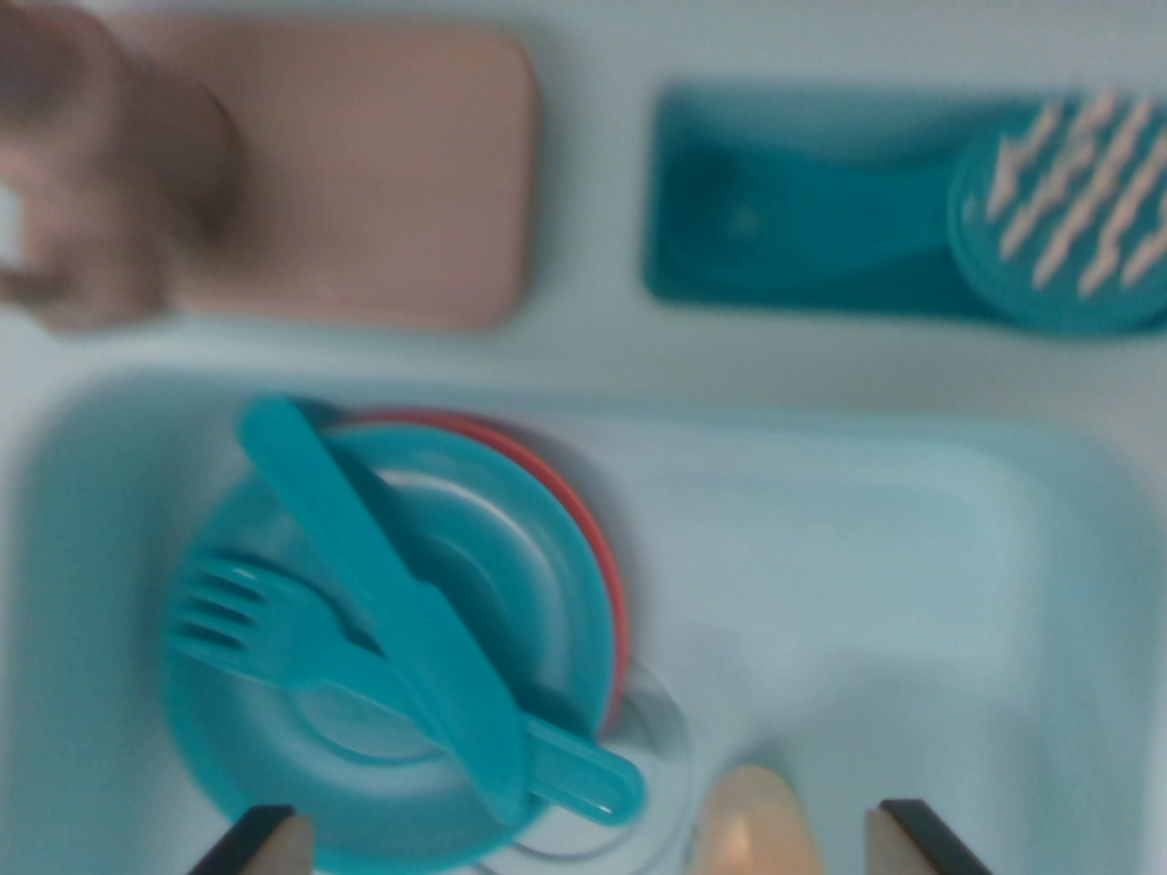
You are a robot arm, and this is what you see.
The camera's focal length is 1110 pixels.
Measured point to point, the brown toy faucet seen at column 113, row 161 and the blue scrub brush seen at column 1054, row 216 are fourteen centimetres apart.
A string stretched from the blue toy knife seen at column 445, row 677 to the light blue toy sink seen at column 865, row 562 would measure ten centimetres.
